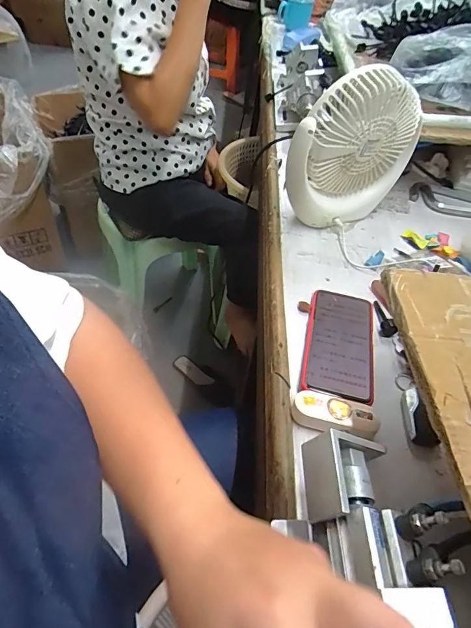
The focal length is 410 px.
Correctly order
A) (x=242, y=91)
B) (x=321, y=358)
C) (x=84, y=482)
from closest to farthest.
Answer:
(x=84, y=482)
(x=321, y=358)
(x=242, y=91)

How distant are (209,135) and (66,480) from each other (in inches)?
35.27

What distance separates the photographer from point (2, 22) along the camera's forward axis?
2202 millimetres

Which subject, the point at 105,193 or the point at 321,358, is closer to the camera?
the point at 321,358

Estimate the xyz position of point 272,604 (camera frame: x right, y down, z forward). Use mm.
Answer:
(17, 128, 180)

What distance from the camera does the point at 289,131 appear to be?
82.2 centimetres

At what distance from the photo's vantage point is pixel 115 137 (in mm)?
857

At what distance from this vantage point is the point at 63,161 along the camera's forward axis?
129.2cm

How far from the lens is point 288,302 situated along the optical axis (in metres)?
0.53

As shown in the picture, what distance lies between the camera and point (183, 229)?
3.030 ft

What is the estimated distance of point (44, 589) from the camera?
195mm

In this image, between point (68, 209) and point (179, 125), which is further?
point (68, 209)

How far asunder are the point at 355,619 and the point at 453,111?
72.8 cm

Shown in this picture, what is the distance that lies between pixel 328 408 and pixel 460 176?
1.969 feet

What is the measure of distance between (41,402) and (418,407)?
0.36 meters

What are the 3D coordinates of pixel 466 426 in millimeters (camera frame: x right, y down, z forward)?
(156, 76, 276)

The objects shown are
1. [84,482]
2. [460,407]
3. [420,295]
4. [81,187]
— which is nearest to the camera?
[84,482]

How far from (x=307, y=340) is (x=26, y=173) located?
3.442 ft

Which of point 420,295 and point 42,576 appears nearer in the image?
point 42,576

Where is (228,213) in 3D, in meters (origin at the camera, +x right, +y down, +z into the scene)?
(-0.014, -0.213, 0.864)

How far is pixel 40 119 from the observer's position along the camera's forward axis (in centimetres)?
145.5

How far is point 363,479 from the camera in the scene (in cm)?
30.5

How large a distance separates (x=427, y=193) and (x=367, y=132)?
26.6cm
